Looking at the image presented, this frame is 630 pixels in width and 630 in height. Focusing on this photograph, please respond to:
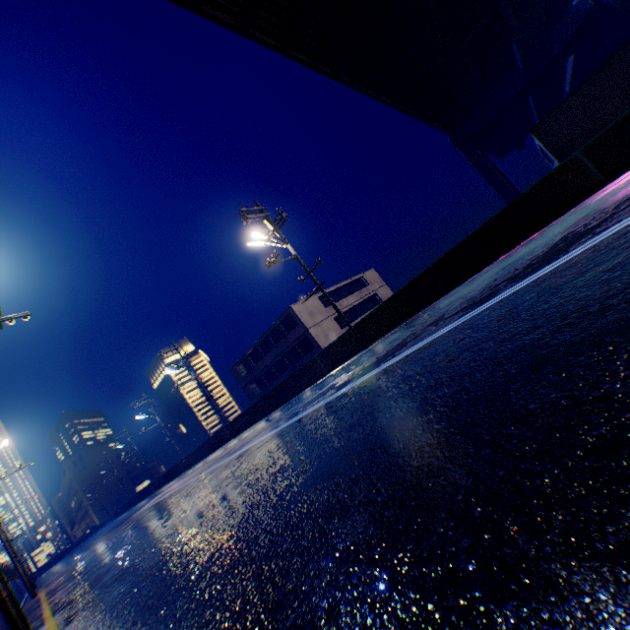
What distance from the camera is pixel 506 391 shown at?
6.89 feet

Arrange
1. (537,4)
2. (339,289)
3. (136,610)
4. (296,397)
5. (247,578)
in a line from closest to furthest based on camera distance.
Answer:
(247,578) < (136,610) < (296,397) < (537,4) < (339,289)

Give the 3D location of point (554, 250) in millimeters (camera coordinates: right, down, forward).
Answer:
(4197, -1129, 5516)

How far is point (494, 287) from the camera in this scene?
6.23 metres

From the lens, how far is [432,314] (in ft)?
31.2

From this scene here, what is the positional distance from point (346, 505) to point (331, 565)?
52cm

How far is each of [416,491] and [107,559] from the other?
11.2 meters

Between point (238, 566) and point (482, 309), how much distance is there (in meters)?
4.69

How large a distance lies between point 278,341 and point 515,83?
39823mm

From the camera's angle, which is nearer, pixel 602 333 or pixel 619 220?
pixel 602 333

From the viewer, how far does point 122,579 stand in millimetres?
5020

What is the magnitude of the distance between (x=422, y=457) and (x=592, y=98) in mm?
22854

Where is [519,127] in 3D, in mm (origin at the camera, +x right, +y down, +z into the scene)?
(38947, -35756, 60062)

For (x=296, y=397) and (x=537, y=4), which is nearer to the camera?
(x=296, y=397)

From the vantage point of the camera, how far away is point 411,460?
2121mm

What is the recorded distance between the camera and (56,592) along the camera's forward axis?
10328 millimetres

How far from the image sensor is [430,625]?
3.36 ft

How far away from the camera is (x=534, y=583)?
0.93 metres

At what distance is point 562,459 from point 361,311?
4035 centimetres

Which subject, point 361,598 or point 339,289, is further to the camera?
point 339,289

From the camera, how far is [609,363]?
162 centimetres

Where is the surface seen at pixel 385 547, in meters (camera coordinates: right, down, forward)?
(0.34, 1.12, 1.51)

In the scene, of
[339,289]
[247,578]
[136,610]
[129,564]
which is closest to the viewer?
[247,578]
